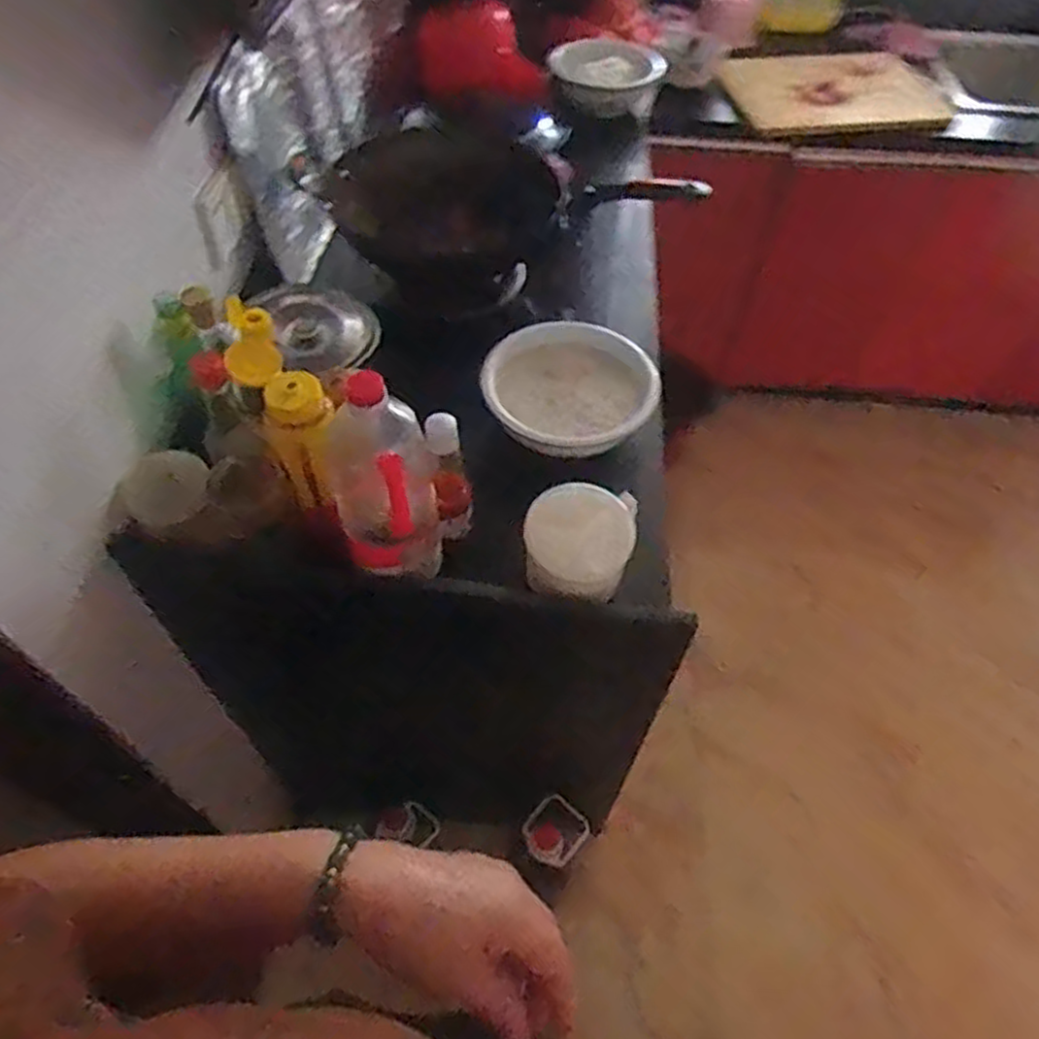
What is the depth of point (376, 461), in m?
0.671
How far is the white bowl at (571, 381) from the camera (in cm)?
97.8
